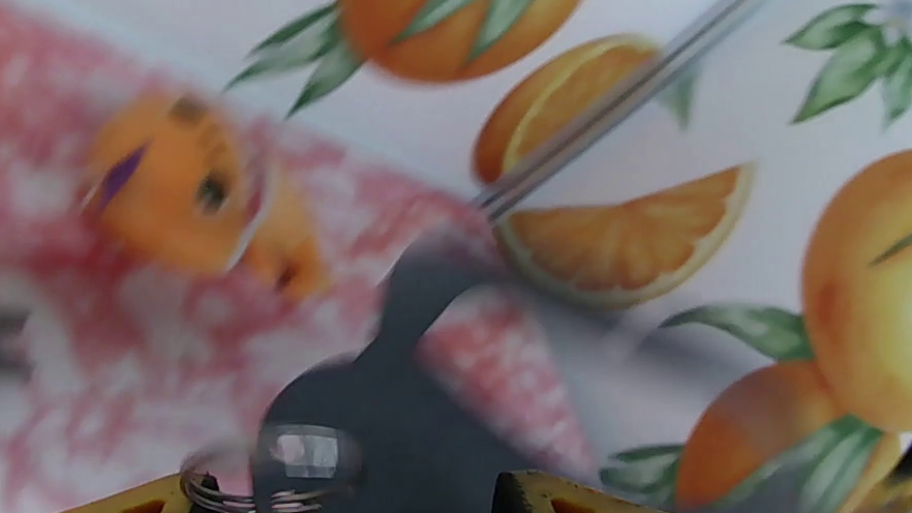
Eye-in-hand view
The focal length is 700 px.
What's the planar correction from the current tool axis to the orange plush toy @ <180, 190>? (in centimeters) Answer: left by 8.0 cm, down by 10.5 cm
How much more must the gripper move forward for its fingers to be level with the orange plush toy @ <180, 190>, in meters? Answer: approx. 0.271 m
